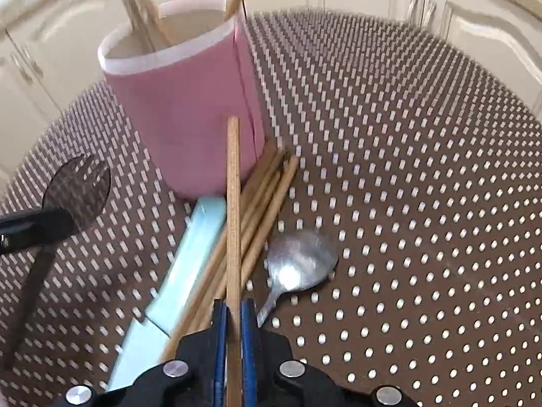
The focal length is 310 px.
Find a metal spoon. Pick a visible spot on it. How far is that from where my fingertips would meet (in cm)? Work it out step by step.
Where the fingertips would meet: at (236, 317), depth ≈ 12.9 cm
Metal spoon: at (300, 265), depth ≈ 17.3 cm
Forward = object depth − fingertip depth = 17.3 − 12.9 = 4.4 cm
Right of the fingertips ≈ 3.7 cm
Down from the fingertips ≈ -1.7 cm
Straight-line distance = √(forward² + right² + down²) = √(4.4² + 3.7² + (-1.7)²) = 6.0 cm
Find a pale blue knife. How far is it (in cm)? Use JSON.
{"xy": [181, 268], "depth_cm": 18.8}
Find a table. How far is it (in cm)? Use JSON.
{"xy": [459, 182], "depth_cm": 17.8}
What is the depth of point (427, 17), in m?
0.462
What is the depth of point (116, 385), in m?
0.161
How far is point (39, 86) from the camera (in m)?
0.852
